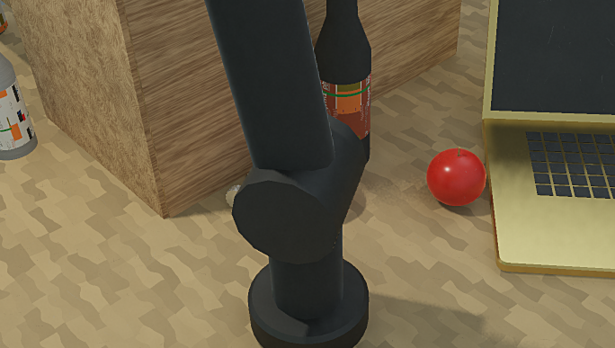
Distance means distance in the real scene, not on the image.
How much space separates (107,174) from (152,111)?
6.94 inches

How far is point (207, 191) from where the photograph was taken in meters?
0.792

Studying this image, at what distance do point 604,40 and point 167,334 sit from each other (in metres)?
0.577

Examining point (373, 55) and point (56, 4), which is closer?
point (56, 4)

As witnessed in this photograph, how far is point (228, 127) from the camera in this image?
769 millimetres

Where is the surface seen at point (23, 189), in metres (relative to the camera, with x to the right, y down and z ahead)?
(-0.316, 0.017, 0.819)

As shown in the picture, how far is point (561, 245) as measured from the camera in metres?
0.703

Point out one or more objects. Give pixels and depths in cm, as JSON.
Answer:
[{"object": "bottle", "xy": [345, 53], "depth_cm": 72.8}]

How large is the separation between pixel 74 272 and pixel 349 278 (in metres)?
0.273

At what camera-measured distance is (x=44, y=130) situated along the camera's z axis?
35.63 inches

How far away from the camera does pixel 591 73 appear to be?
84.0cm

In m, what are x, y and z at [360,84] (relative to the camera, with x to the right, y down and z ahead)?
(0.055, -0.092, 0.754)

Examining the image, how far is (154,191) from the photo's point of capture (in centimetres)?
75.4

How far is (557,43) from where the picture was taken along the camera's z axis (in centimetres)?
83.7

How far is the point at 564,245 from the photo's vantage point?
0.702m

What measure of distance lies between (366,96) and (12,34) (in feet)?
2.032
